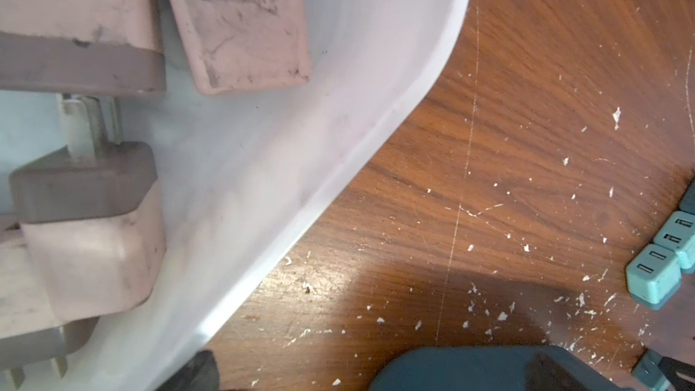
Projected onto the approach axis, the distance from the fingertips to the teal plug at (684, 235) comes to 17.8 cm.
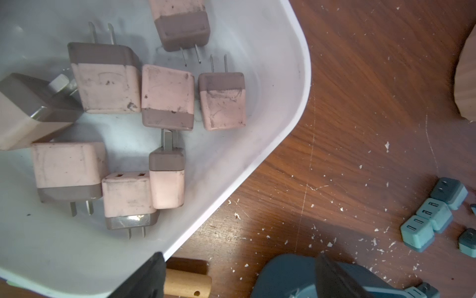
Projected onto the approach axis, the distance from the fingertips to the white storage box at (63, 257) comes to 1.9 cm.
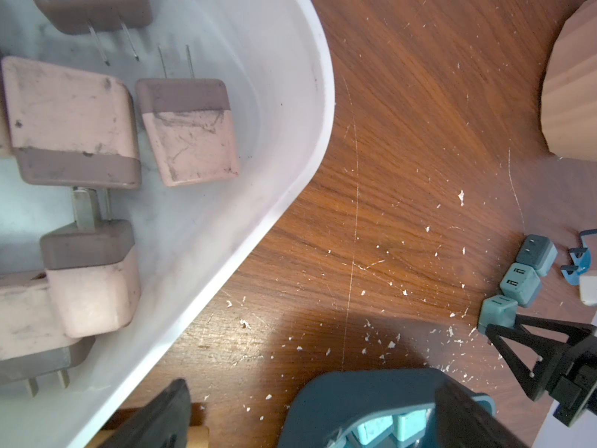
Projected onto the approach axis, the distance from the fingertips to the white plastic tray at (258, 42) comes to 10.2 cm.
